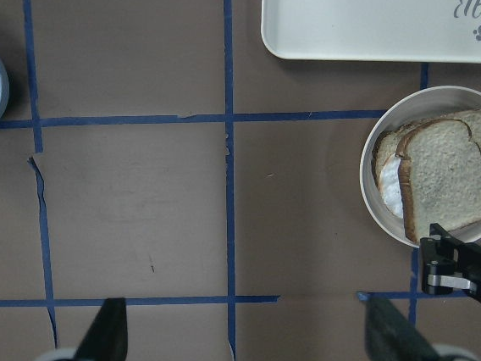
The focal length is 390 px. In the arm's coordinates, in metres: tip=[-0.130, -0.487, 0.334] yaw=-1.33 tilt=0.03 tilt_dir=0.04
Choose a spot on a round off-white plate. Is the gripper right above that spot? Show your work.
Round off-white plate: pixel (436, 101)
Spot straight below the gripper: (222, 189)
Offset right in the image ≈ 0.258 m
Offset up in the image ≈ 0.102 m
Image right, in the arm's axes = (cos(yaw), sin(yaw)) = (cos(-1.33), sin(-1.33)) = (0.238, -0.971)
Image up, in the arm's axes = (-sin(yaw), cos(yaw)) = (0.971, 0.238)
Move = offset right × image right + offset up × image up = 0.258 × (0.238, -0.971) + 0.102 × (0.971, 0.238) = (0.160, -0.226) m
Goal = tip + move = (-0.130, -0.487) + (0.160, -0.226) = (0.030, -0.713) m
Length of the move = √(0.160² + (-0.226)²) = 0.277 m
Lined up (within 0.02 m)? 0.277 ≥ 0.02, so no
